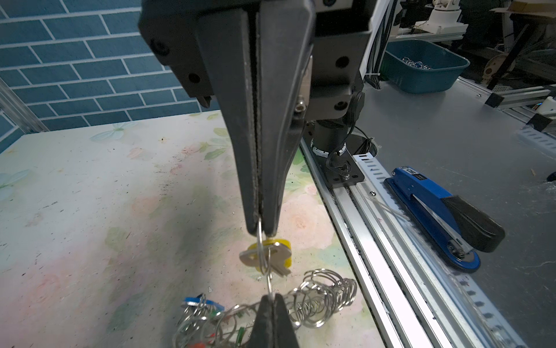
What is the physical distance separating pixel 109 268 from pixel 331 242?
1.029 ft

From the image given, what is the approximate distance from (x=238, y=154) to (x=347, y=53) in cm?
6.2

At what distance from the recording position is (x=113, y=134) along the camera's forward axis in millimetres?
499

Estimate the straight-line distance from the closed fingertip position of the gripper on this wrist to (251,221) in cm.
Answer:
4.3

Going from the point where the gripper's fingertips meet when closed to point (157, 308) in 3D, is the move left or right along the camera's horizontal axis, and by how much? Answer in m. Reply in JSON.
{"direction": "left", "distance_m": 0.135}

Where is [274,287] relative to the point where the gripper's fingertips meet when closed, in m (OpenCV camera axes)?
(0.006, 0.062, 0.151)

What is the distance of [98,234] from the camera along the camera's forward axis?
30.9 cm

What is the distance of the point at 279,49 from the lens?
0.060 meters

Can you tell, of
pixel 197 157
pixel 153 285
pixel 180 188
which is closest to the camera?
pixel 153 285

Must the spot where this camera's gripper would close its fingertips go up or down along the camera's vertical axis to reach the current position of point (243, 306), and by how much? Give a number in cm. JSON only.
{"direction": "down", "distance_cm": 7.7}

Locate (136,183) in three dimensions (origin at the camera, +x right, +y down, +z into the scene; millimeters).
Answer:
(-261, -13, 380)

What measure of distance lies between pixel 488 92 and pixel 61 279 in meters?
1.003

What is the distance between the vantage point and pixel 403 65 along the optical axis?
55.5 centimetres

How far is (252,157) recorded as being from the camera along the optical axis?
69 millimetres

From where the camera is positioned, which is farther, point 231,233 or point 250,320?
point 231,233

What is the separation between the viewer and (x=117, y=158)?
436 millimetres

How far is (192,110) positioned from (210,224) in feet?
1.453

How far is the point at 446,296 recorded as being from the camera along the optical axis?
22.9 cm

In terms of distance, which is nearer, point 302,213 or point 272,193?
point 272,193

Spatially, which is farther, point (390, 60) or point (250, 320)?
point (390, 60)

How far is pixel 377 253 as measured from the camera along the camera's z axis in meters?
0.269

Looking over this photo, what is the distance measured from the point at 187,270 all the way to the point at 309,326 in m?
0.168

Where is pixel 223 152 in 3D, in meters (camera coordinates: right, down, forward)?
(-0.103, -0.077, 0.430)

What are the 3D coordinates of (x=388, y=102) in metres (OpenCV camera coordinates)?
(0.330, -0.227, 0.542)

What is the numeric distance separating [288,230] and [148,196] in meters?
0.260

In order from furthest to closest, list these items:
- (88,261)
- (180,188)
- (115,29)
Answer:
(115,29)
(180,188)
(88,261)

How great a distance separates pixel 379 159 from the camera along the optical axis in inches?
15.43
